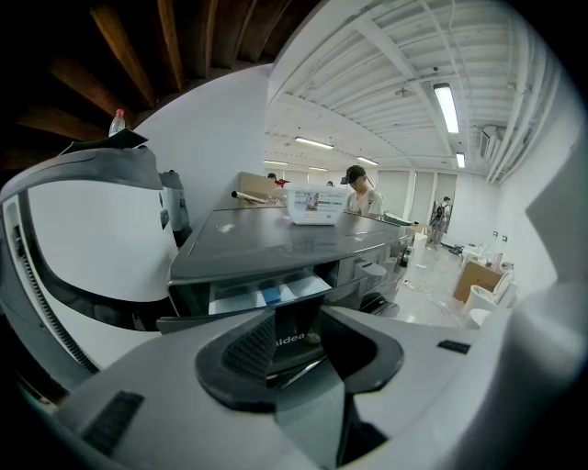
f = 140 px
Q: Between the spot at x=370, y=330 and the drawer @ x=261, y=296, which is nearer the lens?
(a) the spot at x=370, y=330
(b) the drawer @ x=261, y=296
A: (a) the spot at x=370, y=330
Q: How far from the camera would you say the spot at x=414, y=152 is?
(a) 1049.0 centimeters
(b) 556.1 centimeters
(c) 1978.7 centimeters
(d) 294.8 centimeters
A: (d) 294.8 centimeters
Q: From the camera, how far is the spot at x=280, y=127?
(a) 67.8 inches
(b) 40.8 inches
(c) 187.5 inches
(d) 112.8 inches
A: (d) 112.8 inches
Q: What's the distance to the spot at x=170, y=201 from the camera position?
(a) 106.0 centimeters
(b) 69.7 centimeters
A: (b) 69.7 centimeters
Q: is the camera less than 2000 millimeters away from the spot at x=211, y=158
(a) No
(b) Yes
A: (b) Yes
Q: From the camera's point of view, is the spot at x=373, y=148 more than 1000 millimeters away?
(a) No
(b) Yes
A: (b) Yes
